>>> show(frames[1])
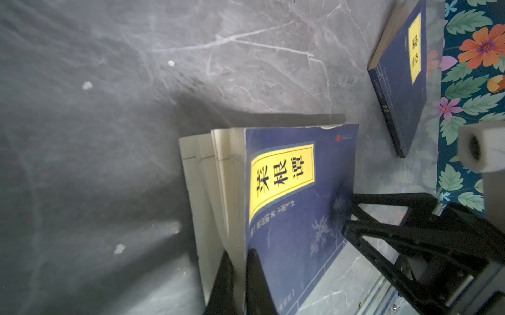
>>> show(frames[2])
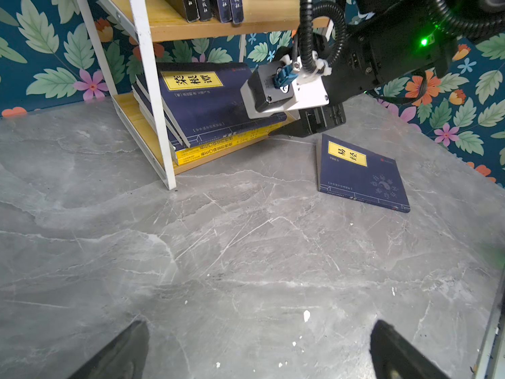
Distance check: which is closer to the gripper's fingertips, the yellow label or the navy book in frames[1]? The yellow label.
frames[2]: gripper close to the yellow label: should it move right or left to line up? Right.
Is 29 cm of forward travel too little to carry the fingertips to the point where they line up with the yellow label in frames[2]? Yep.
